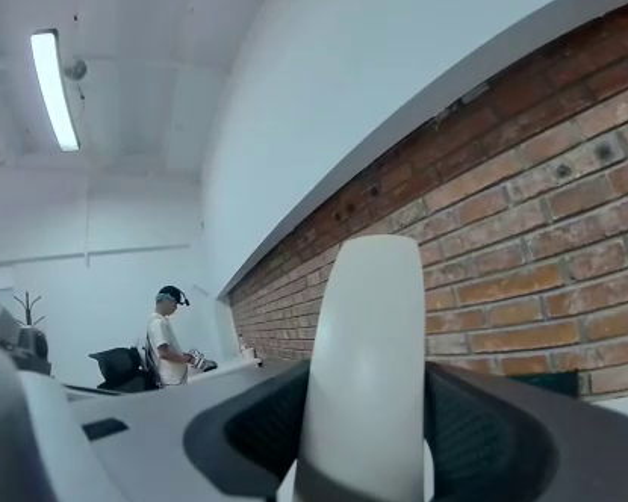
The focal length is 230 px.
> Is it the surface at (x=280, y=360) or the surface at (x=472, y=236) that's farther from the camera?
the surface at (x=280, y=360)
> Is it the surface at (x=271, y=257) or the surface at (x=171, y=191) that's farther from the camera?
the surface at (x=171, y=191)
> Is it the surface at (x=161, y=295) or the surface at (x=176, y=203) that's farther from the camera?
the surface at (x=176, y=203)
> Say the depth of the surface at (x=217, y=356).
260cm
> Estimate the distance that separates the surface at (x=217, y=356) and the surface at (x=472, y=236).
295cm
